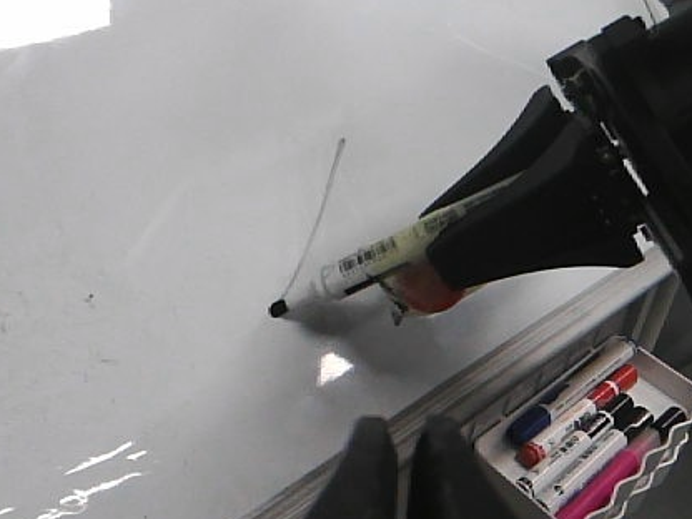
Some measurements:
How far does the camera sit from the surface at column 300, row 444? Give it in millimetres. 301 mm
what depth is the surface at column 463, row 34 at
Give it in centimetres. 41 cm
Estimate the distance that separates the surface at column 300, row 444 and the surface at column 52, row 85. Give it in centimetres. 15 cm
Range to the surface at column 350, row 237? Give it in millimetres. 342 mm
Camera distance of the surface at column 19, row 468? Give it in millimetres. 248 mm
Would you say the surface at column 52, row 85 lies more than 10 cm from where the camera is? yes
